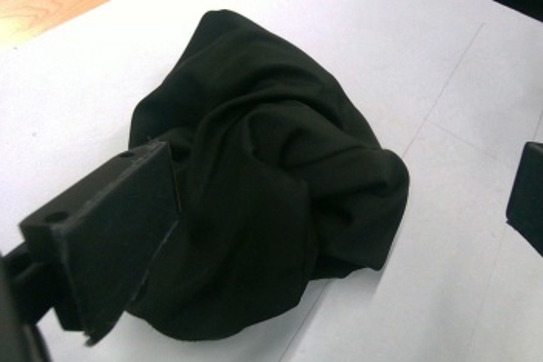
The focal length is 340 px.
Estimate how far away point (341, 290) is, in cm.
20.7
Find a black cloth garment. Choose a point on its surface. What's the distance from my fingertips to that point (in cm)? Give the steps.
Where the fingertips would meet: at (337, 170), depth ≈ 10.8 cm
Black cloth garment: at (293, 184), depth ≈ 14.4 cm
Ahead = object depth - fingertip depth = 14.4 - 10.8 = 3.6 cm
Right of the fingertips ≈ -1.7 cm
Down from the fingertips ≈ 0.4 cm
Straight-line distance = √(ahead² + right² + down²) = √(3.6² + (-1.7)² + 0.4²) = 4.0 cm
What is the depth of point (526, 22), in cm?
40.2
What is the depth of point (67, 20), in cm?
29.4
